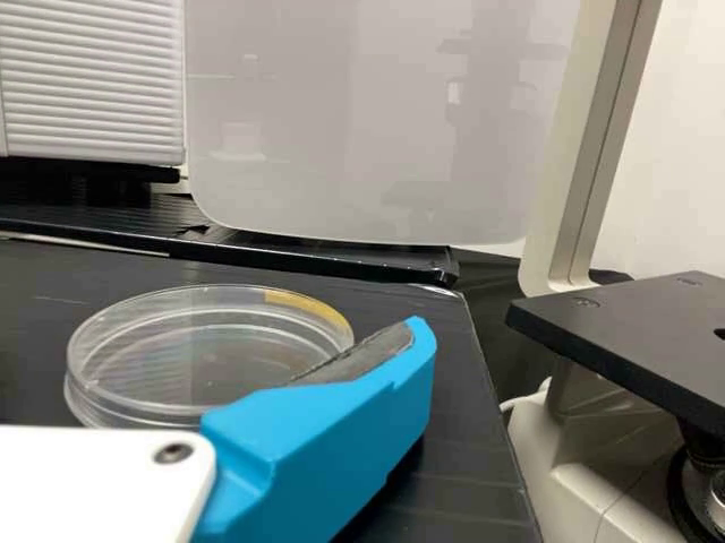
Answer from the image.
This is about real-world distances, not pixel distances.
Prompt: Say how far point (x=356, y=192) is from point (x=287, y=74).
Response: Approximately 9.3 centimeters

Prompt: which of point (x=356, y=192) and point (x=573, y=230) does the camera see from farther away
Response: Point (x=356, y=192)

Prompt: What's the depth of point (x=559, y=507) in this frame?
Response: Approximately 25.7 centimeters

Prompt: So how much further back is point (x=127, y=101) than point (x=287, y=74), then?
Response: Approximately 12.6 centimeters

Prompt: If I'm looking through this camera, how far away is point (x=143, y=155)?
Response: Approximately 47.5 centimeters

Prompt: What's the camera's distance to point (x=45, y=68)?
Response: Approximately 42.6 centimeters

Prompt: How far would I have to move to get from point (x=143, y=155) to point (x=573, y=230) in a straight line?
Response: Approximately 37.9 centimeters

